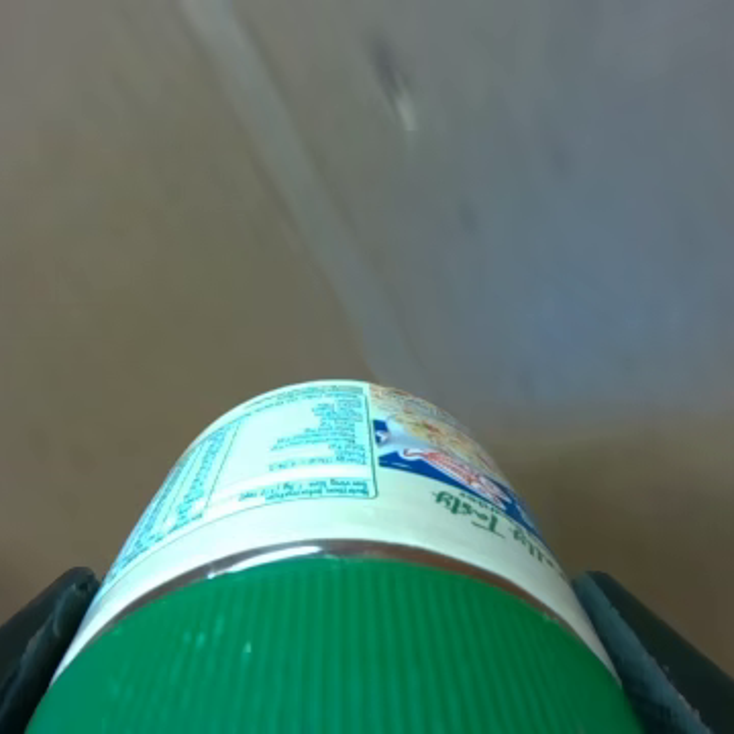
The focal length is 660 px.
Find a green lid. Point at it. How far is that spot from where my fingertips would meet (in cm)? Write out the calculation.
Where the fingertips would meet: at (355, 606), depth ≈ 9.5 cm
Green lid: at (337, 645), depth ≈ 5.9 cm
Ahead = object depth − fingertip depth = 5.9 − 9.5 = -3.6 cm
Right of the fingertips ≈ -0.2 cm
Down from the fingertips ≈ -1.0 cm
Distance = √(ahead² + right² + down²) = √((-3.6)² + (-0.2)² + (-1.0)²) = 3.7 cm
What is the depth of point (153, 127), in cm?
19.4
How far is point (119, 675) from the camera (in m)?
0.061
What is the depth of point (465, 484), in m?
0.086
